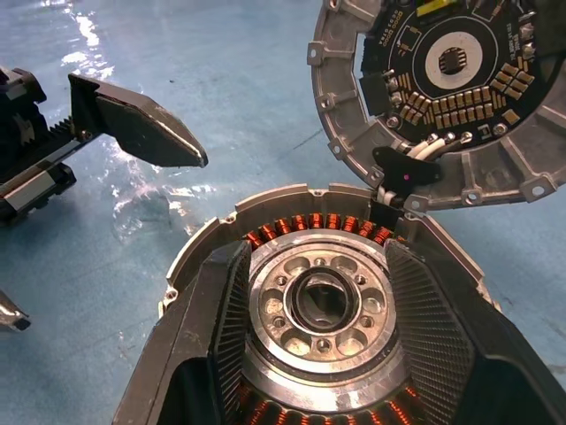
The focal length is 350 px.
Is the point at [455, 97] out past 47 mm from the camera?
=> yes
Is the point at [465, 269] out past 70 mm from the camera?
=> yes
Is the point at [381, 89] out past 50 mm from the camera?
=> yes
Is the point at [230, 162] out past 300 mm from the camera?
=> no
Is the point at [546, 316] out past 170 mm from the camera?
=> no
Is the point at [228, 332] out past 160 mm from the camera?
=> no
